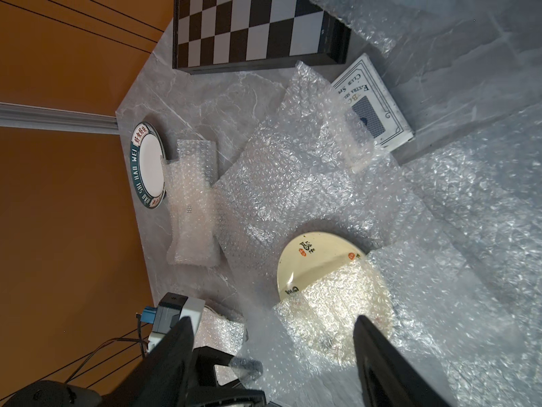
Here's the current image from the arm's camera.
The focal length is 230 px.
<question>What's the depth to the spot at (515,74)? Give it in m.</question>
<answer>Its depth is about 0.174 m.</answer>
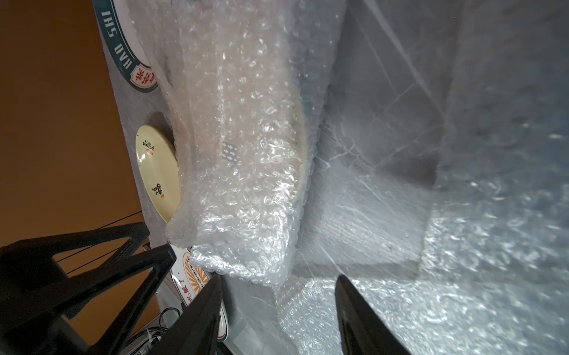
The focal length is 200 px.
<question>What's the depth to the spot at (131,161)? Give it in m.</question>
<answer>Its depth is about 0.428 m.</answer>
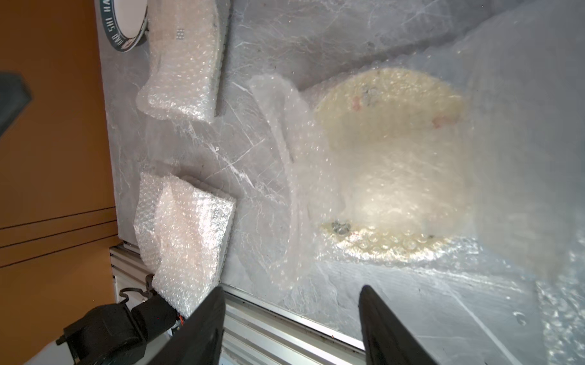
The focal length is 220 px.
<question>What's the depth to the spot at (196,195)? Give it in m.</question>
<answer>Its depth is about 0.299 m.</answer>
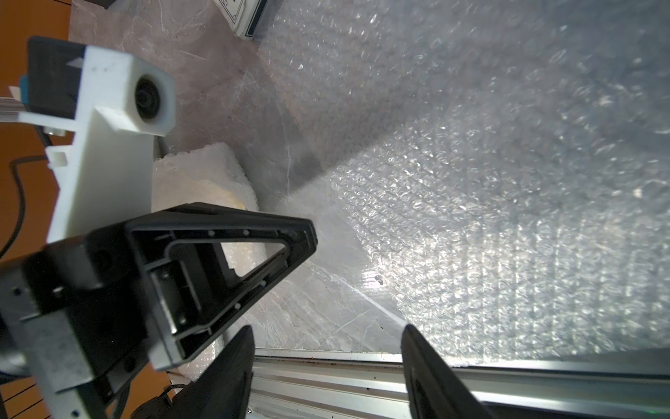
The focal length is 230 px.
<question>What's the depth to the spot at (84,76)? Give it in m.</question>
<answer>Its depth is about 0.107 m.</answer>
